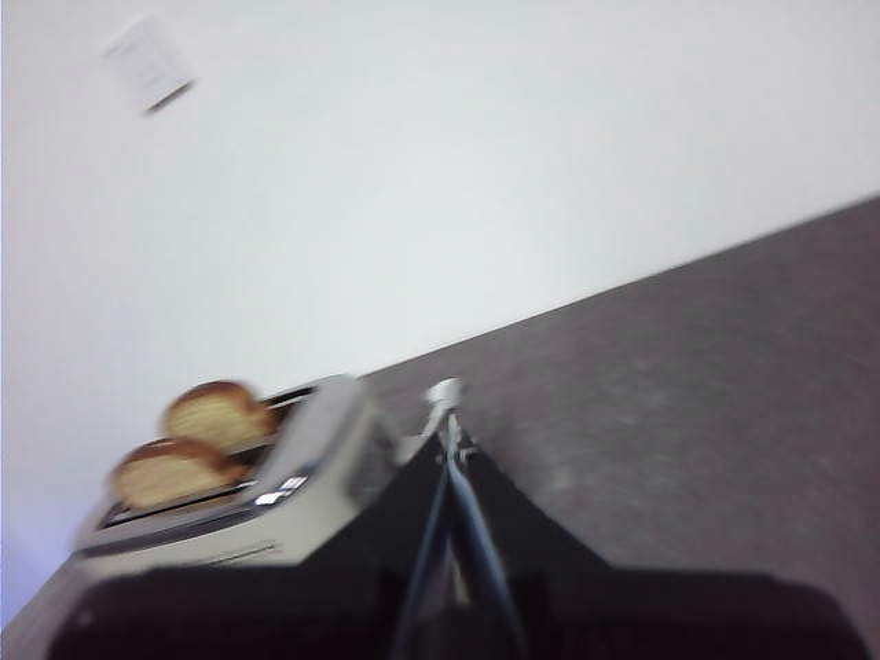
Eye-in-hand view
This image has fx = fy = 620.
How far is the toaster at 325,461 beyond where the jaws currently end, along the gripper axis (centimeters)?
24.1cm.

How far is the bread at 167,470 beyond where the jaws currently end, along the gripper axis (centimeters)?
26.1cm.

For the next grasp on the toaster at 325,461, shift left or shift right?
Left.

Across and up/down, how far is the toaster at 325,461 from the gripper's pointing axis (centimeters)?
Left by 8.4cm, then down by 16.2cm.

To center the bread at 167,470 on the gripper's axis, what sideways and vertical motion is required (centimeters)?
Left by 20.1cm, then down by 18.2cm.

